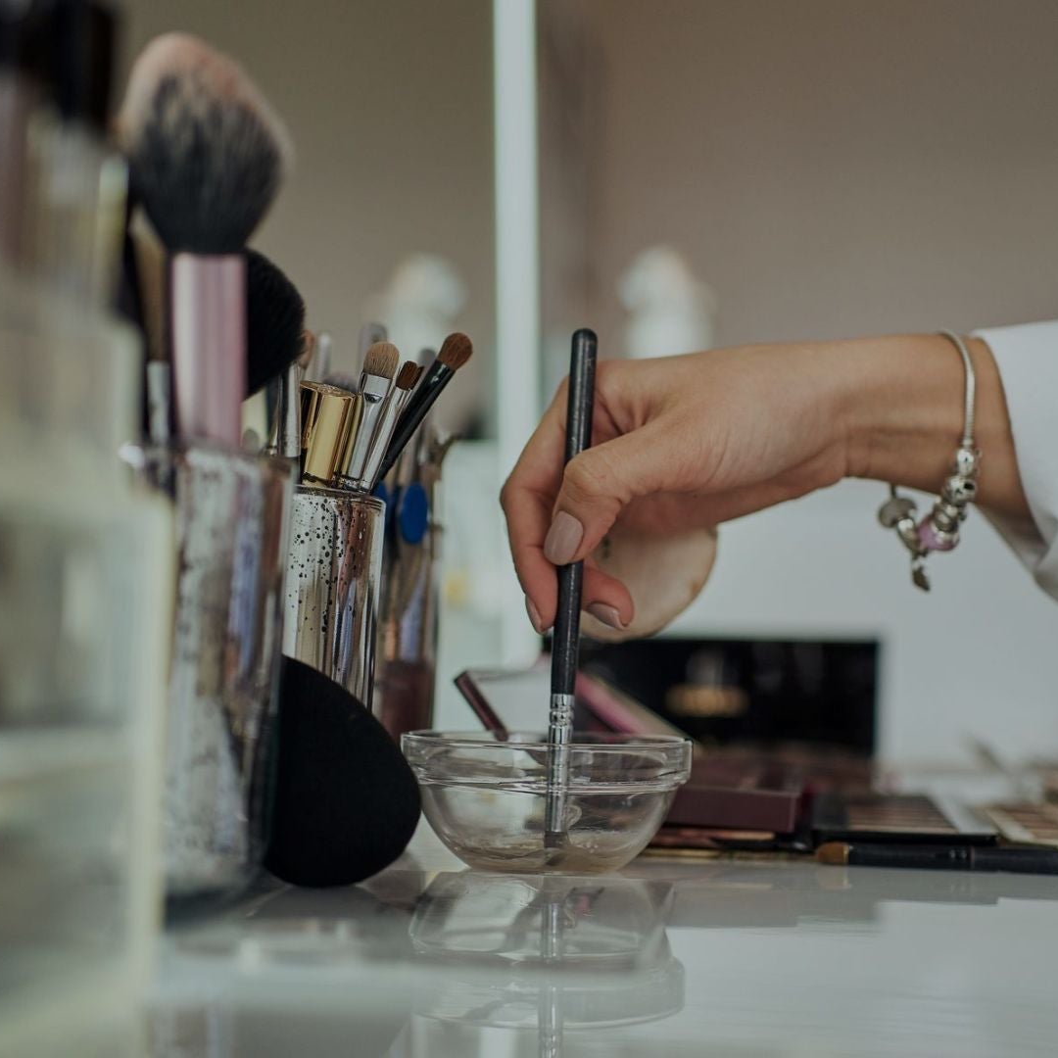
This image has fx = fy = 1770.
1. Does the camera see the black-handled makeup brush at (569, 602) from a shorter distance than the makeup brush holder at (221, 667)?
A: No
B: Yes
A
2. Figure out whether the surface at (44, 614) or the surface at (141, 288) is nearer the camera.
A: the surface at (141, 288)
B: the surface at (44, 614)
B
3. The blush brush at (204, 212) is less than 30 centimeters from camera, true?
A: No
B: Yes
A
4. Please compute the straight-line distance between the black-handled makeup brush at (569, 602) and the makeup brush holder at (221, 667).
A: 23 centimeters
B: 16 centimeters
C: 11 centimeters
B
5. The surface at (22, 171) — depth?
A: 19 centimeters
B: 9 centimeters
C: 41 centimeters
C
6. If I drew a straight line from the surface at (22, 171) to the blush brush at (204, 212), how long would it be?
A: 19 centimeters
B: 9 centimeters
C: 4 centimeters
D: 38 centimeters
C
